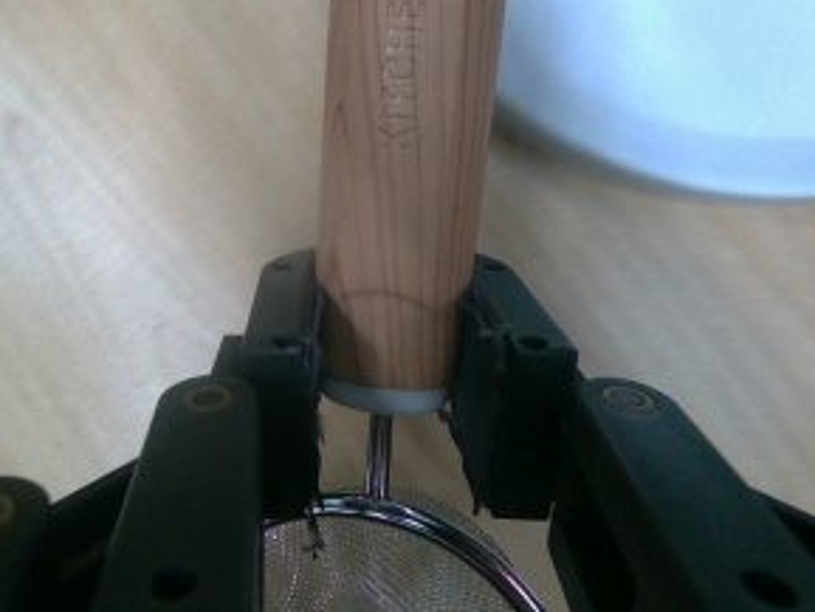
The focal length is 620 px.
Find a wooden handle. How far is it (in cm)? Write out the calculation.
Location: (415, 108)
Edges: (323, 155), (483, 168)
Size in the image = √((483 - 323)² + (168 - 155)²) = 161 px
True size ≈ 2.3 cm
Depth = focal length · true size / size in the image = 620 · 2.3 / 161 = 8.9 cm
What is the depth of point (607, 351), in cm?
15.0
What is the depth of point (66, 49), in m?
0.149
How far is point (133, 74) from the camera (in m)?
0.149
